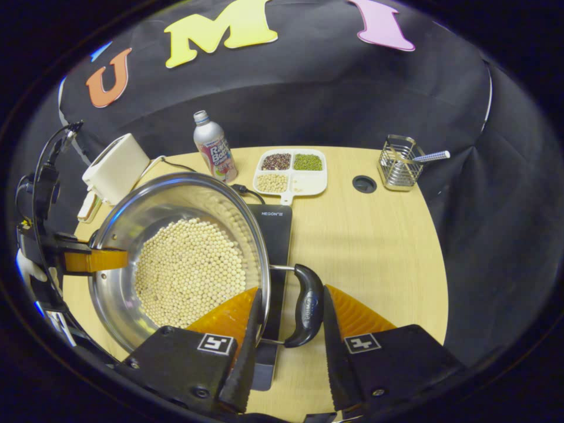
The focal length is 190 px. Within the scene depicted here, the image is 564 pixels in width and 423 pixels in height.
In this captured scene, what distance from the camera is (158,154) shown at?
0.65 metres

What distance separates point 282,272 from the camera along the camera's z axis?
0.25m

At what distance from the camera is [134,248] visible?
8.60 inches

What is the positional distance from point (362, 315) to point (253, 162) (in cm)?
45.8

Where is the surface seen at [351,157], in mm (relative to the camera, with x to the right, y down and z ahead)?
(175, -157, 438)

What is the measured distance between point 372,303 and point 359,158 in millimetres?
373

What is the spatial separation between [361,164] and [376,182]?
0.231 ft

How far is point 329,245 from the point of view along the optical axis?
30.2 cm

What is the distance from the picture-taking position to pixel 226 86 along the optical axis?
0.42m

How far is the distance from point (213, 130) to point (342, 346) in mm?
405

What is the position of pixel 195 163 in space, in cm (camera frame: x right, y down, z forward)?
(-26.4, -16.9, 52.0)

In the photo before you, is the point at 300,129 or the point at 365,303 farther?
the point at 300,129

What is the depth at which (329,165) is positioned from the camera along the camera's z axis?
0.42 meters

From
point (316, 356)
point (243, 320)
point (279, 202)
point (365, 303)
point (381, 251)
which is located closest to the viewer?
point (243, 320)

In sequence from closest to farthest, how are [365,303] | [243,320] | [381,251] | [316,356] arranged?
1. [243,320]
2. [316,356]
3. [365,303]
4. [381,251]

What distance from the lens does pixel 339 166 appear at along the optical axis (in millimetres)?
420

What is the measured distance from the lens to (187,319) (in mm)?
168

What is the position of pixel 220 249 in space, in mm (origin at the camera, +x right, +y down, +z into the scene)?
(-76, 52, 220)

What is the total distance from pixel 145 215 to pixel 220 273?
0.488 feet

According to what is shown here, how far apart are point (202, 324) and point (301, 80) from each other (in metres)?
0.58

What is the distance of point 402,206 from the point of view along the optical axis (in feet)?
1.09

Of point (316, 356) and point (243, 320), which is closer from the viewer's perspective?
point (243, 320)
